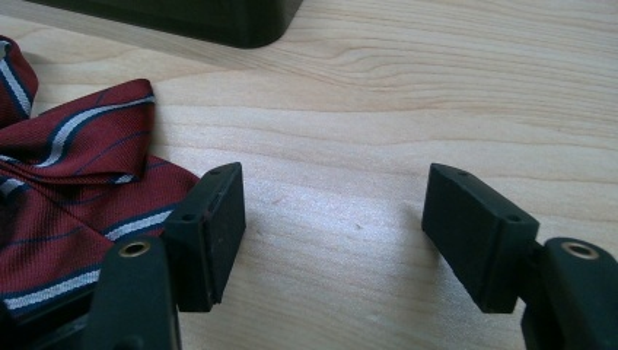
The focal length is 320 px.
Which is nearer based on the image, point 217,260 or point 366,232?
point 217,260

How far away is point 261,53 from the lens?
0.147m

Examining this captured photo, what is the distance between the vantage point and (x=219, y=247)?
0.072 meters

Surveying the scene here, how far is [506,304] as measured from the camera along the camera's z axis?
0.226 ft

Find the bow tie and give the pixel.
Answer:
[69,181]

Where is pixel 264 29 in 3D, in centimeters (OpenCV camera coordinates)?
(-2.0, -6.5, 14.2)

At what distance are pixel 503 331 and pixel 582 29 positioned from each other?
0.154 metres

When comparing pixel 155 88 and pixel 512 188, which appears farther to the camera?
pixel 155 88

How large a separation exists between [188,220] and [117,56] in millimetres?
122

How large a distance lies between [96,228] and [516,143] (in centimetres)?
15.5

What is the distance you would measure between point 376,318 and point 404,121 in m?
0.075

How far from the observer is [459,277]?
7.6 centimetres

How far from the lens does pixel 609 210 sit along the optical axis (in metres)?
0.111

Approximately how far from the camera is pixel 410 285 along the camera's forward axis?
99 mm

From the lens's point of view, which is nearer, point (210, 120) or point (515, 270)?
point (515, 270)

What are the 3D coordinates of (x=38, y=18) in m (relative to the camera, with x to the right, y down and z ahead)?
(-0.137, -0.080, 0.160)

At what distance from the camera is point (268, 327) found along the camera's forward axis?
93mm

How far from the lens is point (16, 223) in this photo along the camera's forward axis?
0.323 ft
